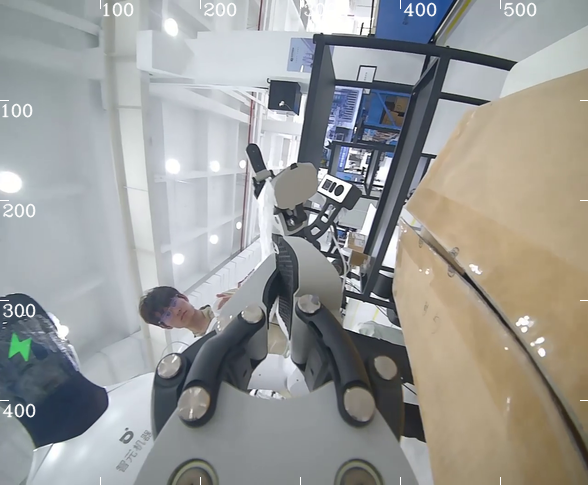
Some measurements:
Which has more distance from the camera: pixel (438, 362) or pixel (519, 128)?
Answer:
pixel (438, 362)
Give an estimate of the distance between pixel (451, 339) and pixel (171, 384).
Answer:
approx. 17.4 cm
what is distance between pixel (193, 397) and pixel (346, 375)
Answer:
approx. 4.1 cm
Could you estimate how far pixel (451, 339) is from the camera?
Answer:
approx. 15.0 cm
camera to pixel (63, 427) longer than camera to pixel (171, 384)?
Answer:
yes
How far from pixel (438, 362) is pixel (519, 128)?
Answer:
approx. 17.2 cm
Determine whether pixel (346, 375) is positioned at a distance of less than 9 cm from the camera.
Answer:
yes
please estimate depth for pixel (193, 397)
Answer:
approx. 5.5 cm
